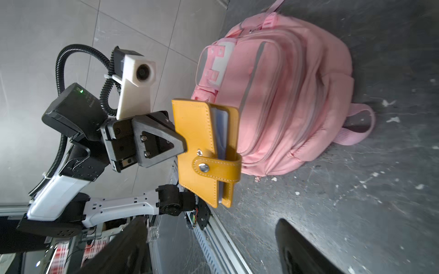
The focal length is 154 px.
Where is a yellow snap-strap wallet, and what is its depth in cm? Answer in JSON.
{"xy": [199, 146], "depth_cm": 15.8}
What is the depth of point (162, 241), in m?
0.79
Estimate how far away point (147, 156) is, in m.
0.21
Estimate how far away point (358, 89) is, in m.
0.24
